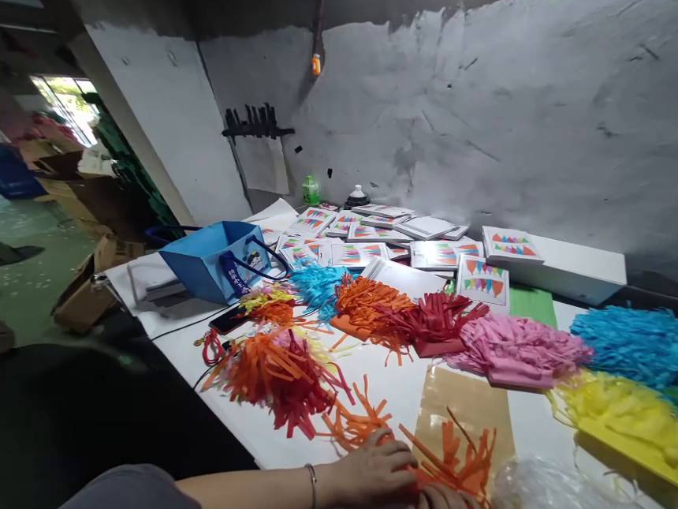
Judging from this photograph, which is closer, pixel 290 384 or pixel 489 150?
pixel 290 384

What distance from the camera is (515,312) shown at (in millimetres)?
756

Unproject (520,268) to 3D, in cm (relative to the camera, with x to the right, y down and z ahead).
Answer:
(59.1, 6.2, 80.6)

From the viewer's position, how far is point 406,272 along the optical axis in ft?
2.749

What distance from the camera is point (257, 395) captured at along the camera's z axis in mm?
526

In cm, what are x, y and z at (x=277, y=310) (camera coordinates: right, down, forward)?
(-17.3, 20.8, 69.9)

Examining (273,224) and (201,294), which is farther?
(273,224)

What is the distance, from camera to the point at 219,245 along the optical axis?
2.715 feet

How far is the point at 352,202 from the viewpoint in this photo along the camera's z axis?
1.263 metres

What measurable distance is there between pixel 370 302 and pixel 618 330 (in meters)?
0.629

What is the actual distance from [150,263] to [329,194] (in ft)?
3.208

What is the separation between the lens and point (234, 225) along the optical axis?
868 mm

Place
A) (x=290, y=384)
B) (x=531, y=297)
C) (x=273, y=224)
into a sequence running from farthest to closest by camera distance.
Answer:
(x=273, y=224)
(x=531, y=297)
(x=290, y=384)

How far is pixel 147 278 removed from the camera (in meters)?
0.878

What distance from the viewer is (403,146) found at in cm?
103.7

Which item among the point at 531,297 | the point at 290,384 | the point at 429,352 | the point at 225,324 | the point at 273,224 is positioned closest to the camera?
the point at 290,384

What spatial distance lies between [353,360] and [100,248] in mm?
2236

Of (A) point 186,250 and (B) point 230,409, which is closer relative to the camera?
(B) point 230,409

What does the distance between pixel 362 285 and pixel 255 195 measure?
1.527 m

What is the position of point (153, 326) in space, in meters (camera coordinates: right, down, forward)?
(-0.522, 0.269, 0.702)

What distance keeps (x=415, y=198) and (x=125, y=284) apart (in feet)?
4.063

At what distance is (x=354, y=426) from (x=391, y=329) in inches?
11.03

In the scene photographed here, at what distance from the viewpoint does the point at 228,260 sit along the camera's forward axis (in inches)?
28.32
